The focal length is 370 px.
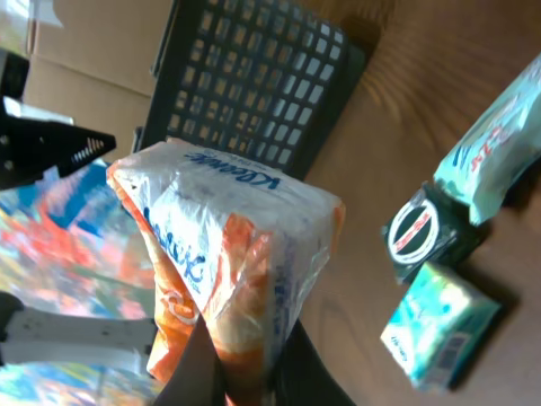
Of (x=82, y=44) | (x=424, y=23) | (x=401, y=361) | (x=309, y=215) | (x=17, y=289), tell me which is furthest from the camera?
(x=17, y=289)

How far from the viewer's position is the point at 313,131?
581 mm

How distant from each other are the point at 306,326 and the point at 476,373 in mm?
247

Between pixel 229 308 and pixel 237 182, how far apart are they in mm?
24

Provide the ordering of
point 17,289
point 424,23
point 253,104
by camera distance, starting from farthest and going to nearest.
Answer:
point 17,289
point 253,104
point 424,23

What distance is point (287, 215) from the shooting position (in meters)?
0.061

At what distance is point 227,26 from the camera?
0.469m

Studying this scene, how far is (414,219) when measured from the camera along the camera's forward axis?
0.314m

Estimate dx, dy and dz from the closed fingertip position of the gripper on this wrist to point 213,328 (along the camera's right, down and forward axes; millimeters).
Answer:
(-1, -12, -29)

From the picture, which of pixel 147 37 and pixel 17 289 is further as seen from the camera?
pixel 17 289

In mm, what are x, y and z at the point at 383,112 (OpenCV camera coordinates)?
(137, -111, 460)

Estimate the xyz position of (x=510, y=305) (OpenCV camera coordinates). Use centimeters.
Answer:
(15.1, 6.5, 24.5)

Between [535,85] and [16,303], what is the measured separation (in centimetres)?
62.3

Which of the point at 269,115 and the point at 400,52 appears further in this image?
the point at 269,115

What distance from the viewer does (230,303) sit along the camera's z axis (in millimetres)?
61

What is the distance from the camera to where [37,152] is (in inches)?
12.76

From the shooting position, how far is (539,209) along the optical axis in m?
0.248

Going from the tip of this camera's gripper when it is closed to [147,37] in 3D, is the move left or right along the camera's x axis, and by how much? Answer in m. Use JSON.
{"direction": "left", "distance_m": 0.273}

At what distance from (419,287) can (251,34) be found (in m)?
0.373

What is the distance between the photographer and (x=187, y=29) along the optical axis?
1.513ft

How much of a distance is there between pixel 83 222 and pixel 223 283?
1.170 metres

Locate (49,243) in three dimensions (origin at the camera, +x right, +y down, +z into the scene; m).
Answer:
(-0.710, 0.129, 1.107)

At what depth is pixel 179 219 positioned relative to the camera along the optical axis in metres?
0.066

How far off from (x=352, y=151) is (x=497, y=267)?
27.0 centimetres

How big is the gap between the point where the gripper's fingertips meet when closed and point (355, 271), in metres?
0.336

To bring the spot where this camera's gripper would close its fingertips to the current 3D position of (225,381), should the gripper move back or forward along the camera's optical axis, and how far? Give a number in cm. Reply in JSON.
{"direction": "back", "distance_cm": 2.5}

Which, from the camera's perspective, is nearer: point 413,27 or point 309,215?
point 309,215
